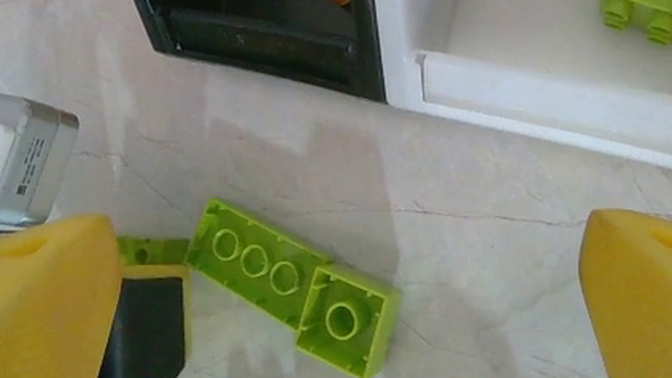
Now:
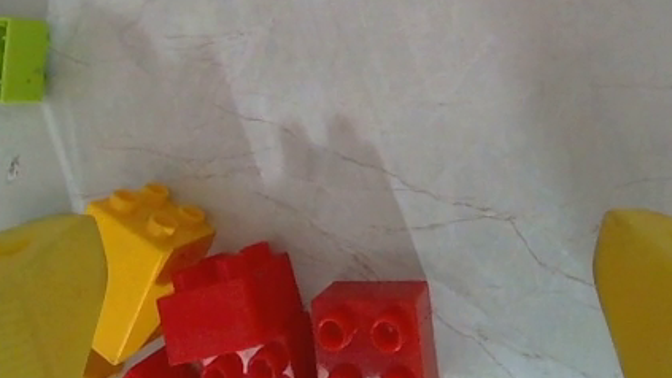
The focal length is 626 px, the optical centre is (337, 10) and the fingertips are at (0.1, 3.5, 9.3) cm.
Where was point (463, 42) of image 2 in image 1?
out of view
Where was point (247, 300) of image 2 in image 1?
out of view
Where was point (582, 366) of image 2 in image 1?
out of view
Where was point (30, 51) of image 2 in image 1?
[388, 324]
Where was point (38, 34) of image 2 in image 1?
[396, 305]
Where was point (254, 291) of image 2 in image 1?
out of view
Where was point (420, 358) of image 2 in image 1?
out of view
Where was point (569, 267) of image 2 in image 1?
out of view
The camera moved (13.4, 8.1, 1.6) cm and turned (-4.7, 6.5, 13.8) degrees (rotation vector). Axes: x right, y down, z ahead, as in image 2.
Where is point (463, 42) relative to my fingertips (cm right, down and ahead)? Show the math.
In image 1: out of view, so can't triangulate
Depth ≈ 19.5 cm
Right of the camera = (x - centre x) · depth / focal length = (463 - 337) · 19.5 / 626 = 3.9 cm
Down from the camera = (y - centre y) · depth / focal length = (42 - 10) · 19.5 / 626 = 1.0 cm
Offset = (right, down, depth) - fingertips = (3.9, 1.0, 19.5) - (0.1, 3.5, 9.3) = (3.8, -2.5, 10.2) cm
Between the fingers? no
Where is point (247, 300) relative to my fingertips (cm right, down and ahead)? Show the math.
In image 1: out of view, so can't triangulate
Depth ≈ 17.6 cm
Right of the camera = (x - centre x) · depth / focal length = (247 - 337) · 17.6 / 626 = -2.5 cm
Down from the camera = (y - centre y) · depth / focal length = (300 - 10) · 17.6 / 626 = 8.2 cm
Offset = (right, down, depth) - fingertips = (-2.5, 8.2, 17.6) - (0.1, 3.5, 9.3) = (-2.6, 4.7, 8.3) cm
Between the fingers? no
